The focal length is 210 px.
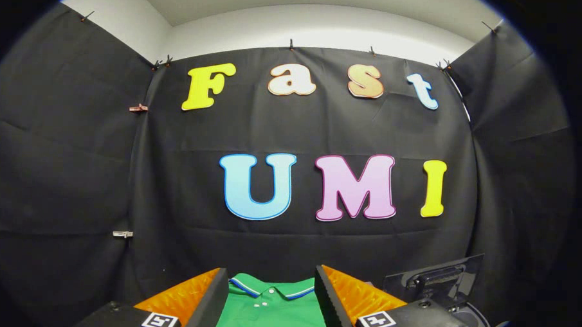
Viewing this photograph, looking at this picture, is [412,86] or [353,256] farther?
[412,86]

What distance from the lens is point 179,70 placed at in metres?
1.00

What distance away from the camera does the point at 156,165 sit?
2.879ft

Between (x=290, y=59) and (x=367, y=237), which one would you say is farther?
(x=290, y=59)

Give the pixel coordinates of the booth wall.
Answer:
(63, 153)

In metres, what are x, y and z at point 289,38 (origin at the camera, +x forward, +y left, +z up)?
(1.088, -0.012, 0.923)

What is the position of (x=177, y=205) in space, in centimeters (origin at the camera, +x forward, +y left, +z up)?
(84.0, 52.7, -21.8)

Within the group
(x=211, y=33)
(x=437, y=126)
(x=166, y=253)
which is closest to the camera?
(x=166, y=253)

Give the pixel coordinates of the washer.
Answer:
(439,284)

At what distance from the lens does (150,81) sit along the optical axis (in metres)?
0.99

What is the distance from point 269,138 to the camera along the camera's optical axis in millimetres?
904

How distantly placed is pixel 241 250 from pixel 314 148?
602 millimetres

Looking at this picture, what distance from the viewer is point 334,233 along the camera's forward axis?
0.82m

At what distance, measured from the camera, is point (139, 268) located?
26.87 inches

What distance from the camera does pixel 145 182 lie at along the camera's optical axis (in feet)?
2.74

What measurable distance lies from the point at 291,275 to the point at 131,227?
816 millimetres

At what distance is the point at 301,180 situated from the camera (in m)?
0.87

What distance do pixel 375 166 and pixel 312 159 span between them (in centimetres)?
29.4

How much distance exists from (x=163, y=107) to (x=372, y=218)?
1243 mm
